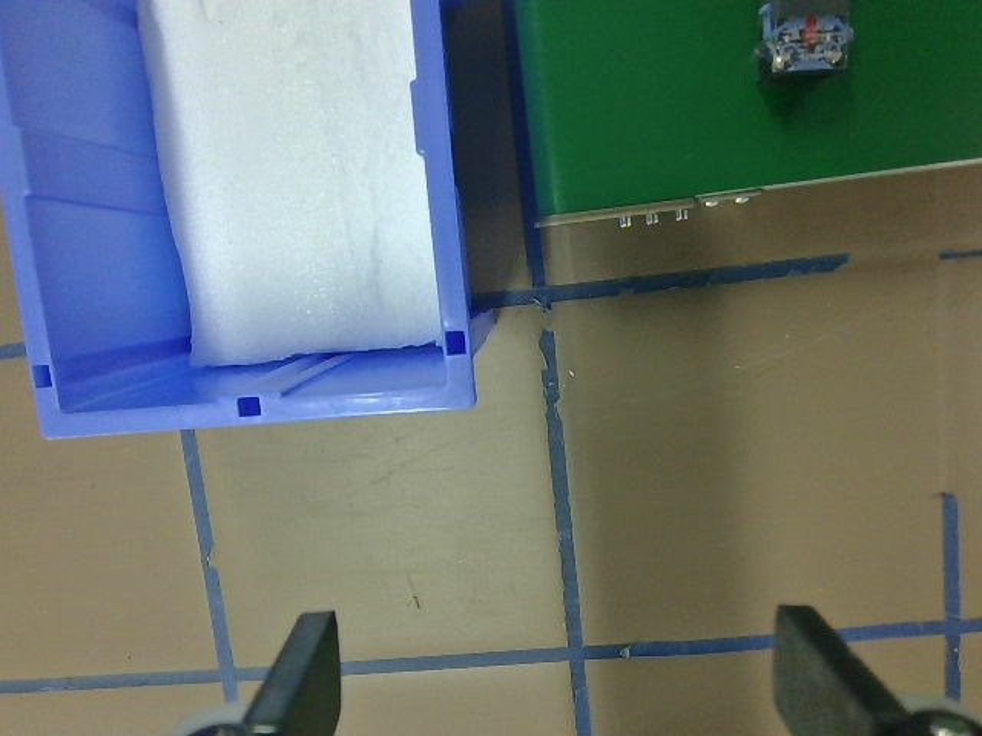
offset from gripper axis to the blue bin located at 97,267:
Left: 21.3 cm and up: 8.6 cm.
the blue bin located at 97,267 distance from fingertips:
30.8 cm.
